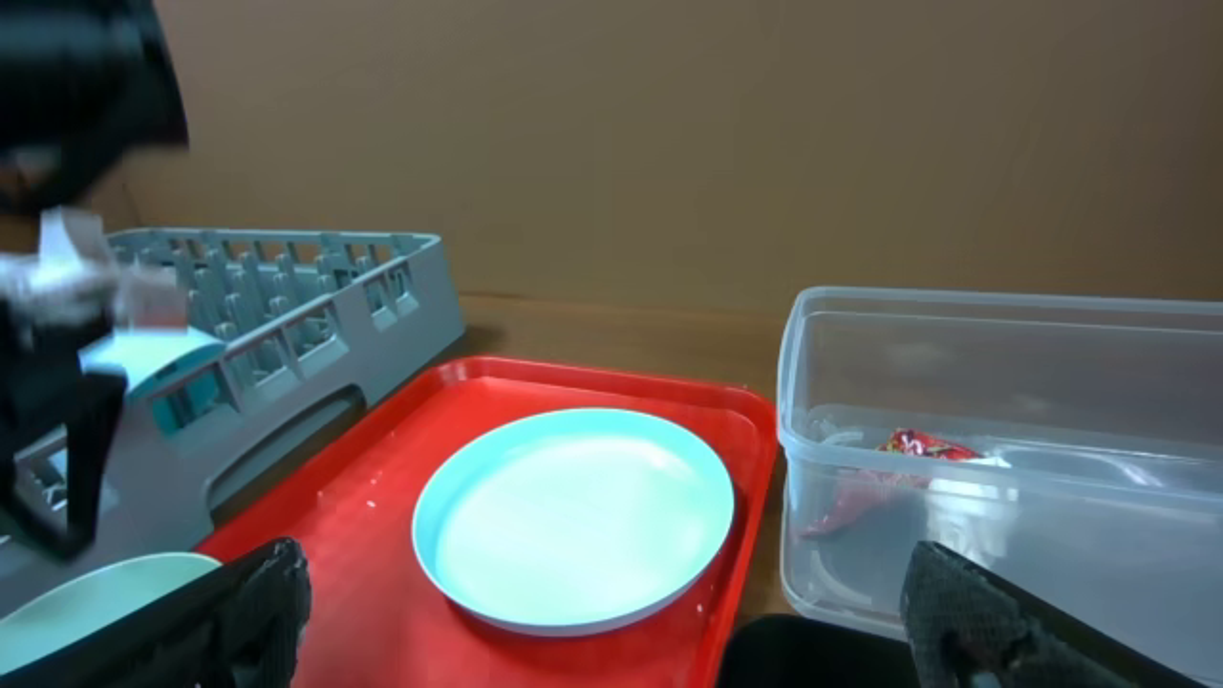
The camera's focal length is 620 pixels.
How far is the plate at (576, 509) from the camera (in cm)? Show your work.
Physical size ≈ 18.0 cm
Opposite edges: (413, 522), (730, 522)
Size in pixels = 730 - 413 = 317 px
Depth = focal length · physical size / size in pixels = 620 · 18.0 / 317 = 35.2 cm
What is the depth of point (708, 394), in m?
0.471
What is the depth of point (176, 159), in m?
0.818
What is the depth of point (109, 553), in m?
0.338
